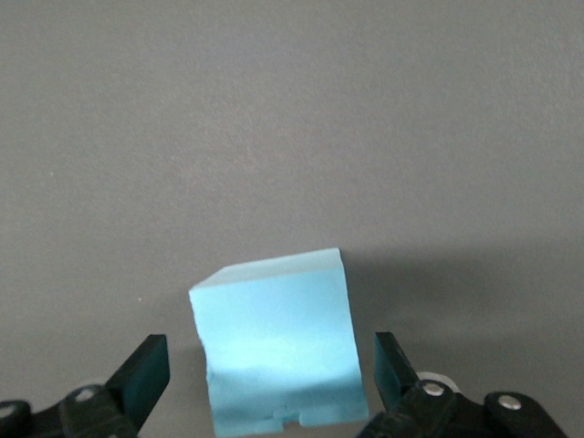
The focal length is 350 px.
Give the depth of the surface at column 170, row 275 relative to the camera. Measure in cm. Tell me briefly. Answer: The camera sees the surface at column 170, row 275 at a depth of 19.4 cm.
the camera and the surface at column 370, row 143 more than 10 cm apart? Write 1 for yes and 0 for no. Answer: 1
How far does the surface at column 410, row 352 lie from the point of view of this shot (cm)? Tell me briefly. Answer: The range from the camera to the surface at column 410, row 352 is 18.6 cm.
How much distance separates the camera from the surface at column 501, row 101 (cm)? Tell me briefly. Answer: From the viewpoint of this photo, the surface at column 501, row 101 is 18.0 cm away.
Distance of the surface at column 318, row 247 from the lens (cm)? Tell me briefly. Answer: From the lens, the surface at column 318, row 247 is about 18.8 cm away.
